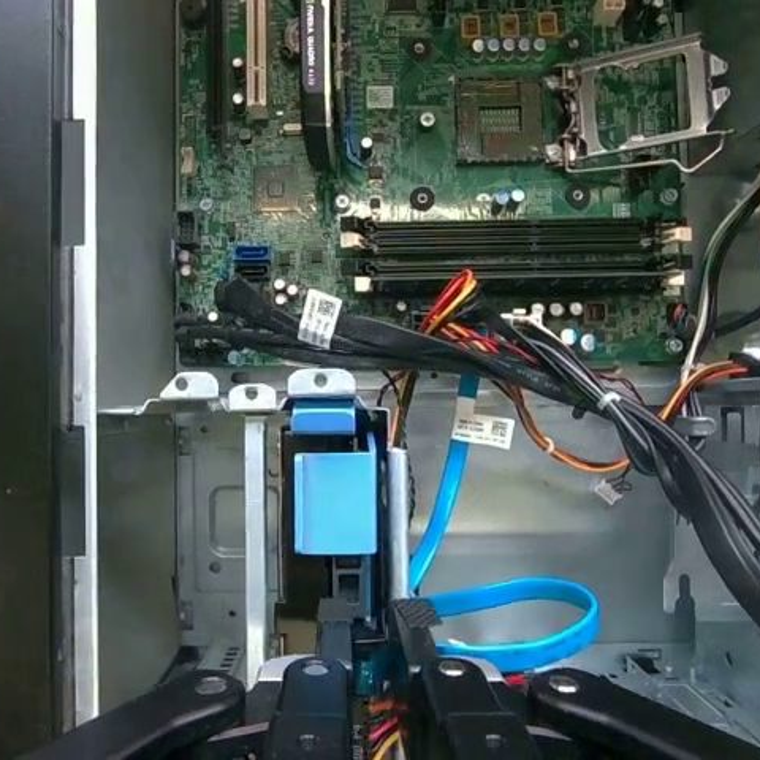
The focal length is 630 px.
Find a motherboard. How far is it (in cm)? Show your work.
Location: (368, 149)
Opposite edges: (179, 182), (680, 182)
Span in pixels = 680 - 179 = 501 px
Physical span ~ 24.2 cm
Distance = focal length * physical span / span in pixels = 630 * 24.2 / 501 = 30.4 cm
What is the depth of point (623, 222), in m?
0.294
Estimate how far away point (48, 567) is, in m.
0.147
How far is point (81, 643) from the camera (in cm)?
15.2
